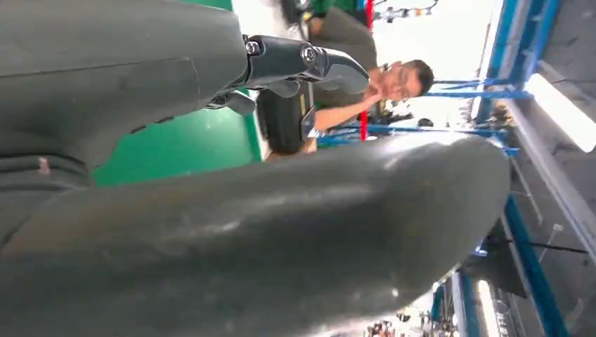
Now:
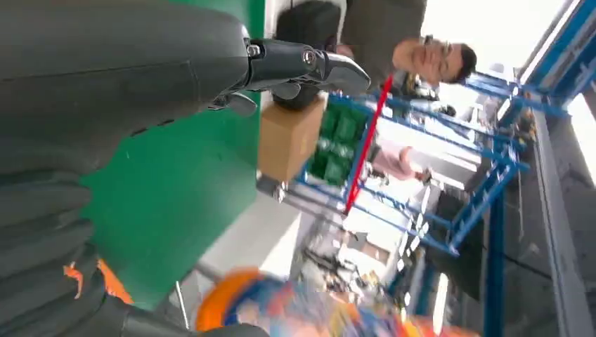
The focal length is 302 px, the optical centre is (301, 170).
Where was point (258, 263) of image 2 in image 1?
hidden
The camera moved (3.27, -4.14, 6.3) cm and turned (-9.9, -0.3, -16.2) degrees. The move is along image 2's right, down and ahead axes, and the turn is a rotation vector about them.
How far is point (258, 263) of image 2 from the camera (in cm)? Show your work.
In image 1: hidden, so can't triangulate
Depth by eye ≈ 146.1 cm
